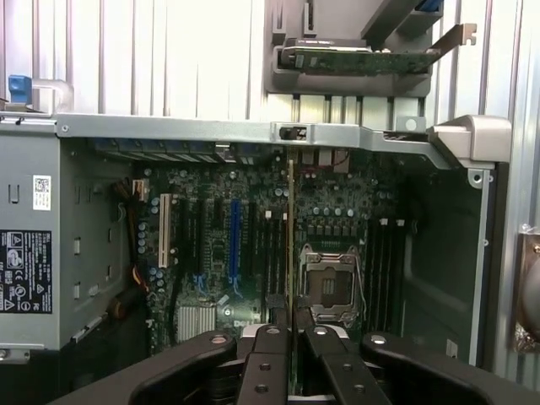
I'm trying to tell which is farther from the camera, point (494,51) or point (45,257). Answer in a sentence.
Of point (494,51) and point (45,257), the one farther from the camera is point (494,51).
Estimate the distance from the camera to point (393,225). Tell me briefly.
Point (393,225) is at a depth of 40.0 centimetres.
is point (467,95) more distant from the lens than point (80,293)
True or false?
True
